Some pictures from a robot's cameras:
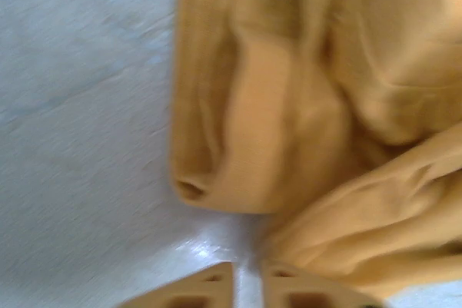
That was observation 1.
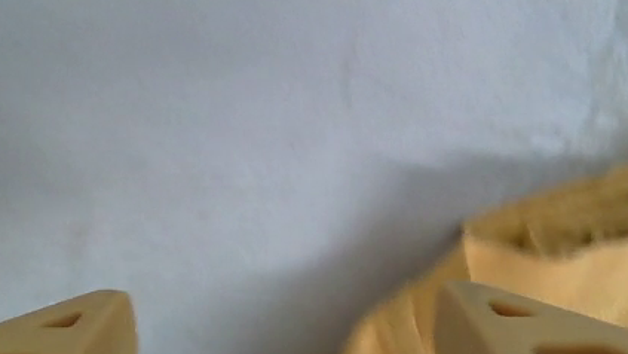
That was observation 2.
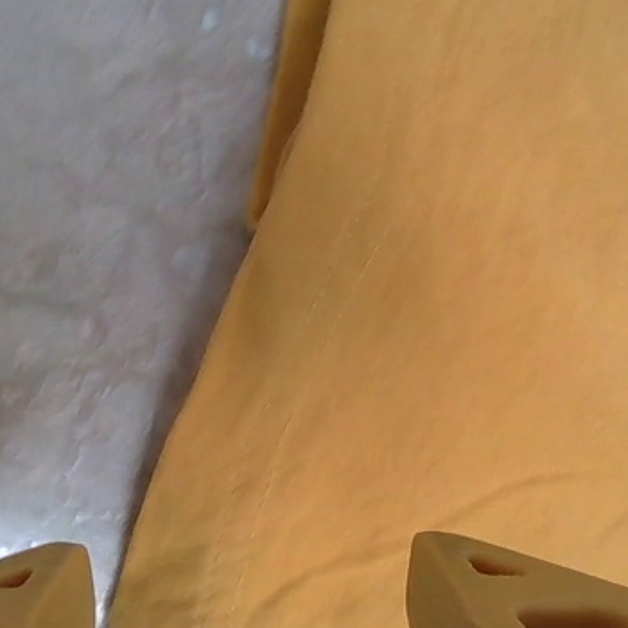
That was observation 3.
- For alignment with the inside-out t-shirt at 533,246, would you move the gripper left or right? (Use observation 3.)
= right
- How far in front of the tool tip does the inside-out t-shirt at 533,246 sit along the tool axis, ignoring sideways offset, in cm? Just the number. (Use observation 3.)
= 6.7
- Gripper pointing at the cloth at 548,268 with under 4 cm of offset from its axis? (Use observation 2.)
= no
